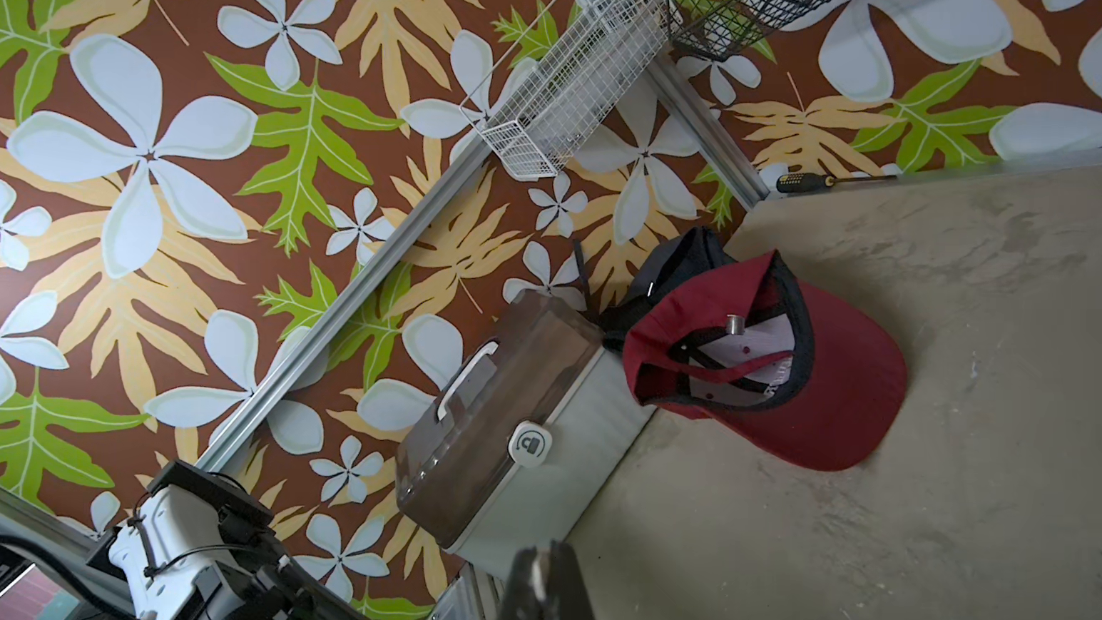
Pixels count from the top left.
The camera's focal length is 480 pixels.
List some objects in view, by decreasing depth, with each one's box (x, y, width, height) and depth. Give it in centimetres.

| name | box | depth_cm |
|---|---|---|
| screwdriver | [776, 172, 121, 22] | 76.3 |
| plastic storage box | [397, 291, 257, 288] | 59.1 |
| red baseball cap | [623, 251, 284, 220] | 47.0 |

